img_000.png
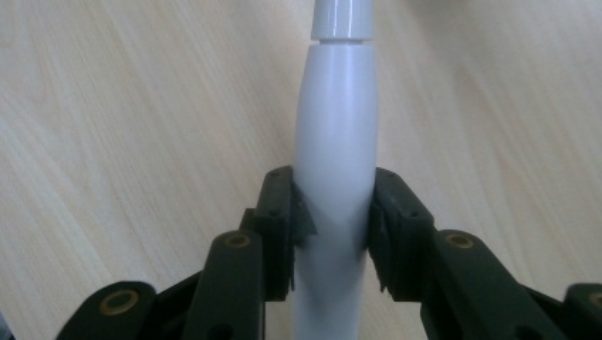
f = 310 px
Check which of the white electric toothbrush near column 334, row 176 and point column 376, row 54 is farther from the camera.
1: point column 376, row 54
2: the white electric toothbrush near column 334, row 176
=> 1
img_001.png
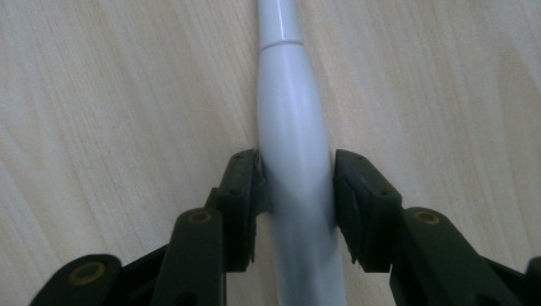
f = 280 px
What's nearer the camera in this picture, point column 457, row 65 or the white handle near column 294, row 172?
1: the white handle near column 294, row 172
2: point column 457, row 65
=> 1
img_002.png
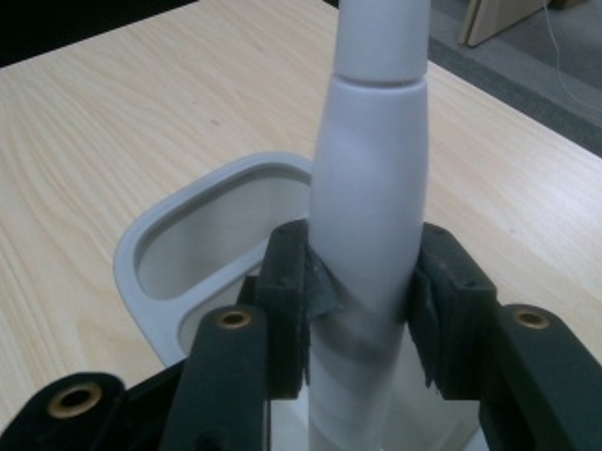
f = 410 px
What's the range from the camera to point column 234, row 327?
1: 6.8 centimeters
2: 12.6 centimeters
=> 1
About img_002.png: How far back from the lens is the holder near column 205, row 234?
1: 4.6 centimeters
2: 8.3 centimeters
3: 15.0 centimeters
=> 3
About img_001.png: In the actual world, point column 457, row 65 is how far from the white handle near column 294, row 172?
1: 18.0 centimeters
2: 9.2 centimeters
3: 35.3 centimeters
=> 2
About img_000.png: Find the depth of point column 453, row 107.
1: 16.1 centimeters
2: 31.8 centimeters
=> 1
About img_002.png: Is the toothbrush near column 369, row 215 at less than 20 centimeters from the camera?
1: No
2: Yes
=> 2
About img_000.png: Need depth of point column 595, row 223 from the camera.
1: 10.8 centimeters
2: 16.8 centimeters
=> 2
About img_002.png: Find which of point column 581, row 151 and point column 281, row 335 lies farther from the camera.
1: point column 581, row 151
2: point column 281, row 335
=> 1
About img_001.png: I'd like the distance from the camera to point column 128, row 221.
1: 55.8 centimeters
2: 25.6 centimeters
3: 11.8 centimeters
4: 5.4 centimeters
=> 3
